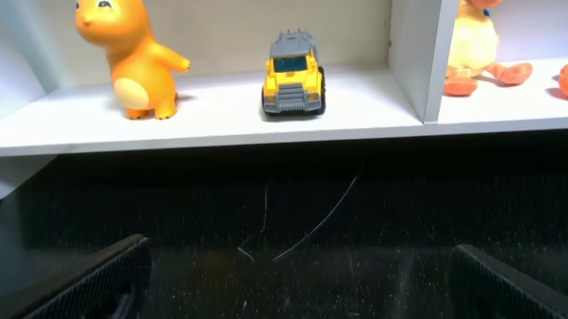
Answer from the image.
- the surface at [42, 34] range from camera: 47 cm
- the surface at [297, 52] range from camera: 29 cm
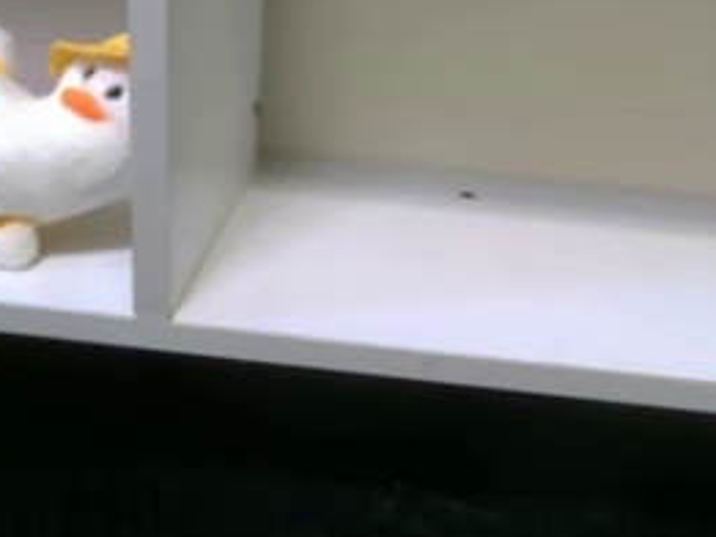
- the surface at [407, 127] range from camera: 49 cm
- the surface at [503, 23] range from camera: 46 cm
